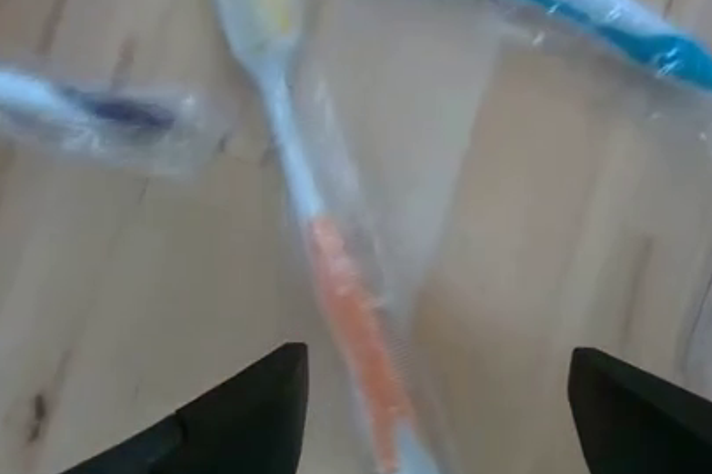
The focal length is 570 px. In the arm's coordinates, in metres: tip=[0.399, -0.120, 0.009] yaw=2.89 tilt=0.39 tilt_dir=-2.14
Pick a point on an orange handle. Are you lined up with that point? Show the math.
Orange handle: pixel (350, 348)
Going straight down, the gripper lands at: (423, 354)
Gap right in the image ≈ -0.016 m
Gap up in the image ≈ 0.002 m
Image right, in the arm's axes = (cos(yaw), sin(yaw)) = (cos(2.89), sin(2.89)) = (-0.969, 0.249)
Image up, in the arm's axes = (-sin(yaw), cos(yaw)) = (-0.249, -0.969)
Move = gap right · image right + gap up · image up = -0.016 · (-0.969, 0.249) + 0.002 · (-0.249, -0.969) = (0.015, -0.006) m
Goal = tip + move = (0.399, -0.120) + (0.015, -0.006) = (0.414, -0.126) m
Length of the move = √(0.015² + (-0.006)²) = 0.016 m
Lined up (within 0.02 m)? 0.016 < 0.02, so yes
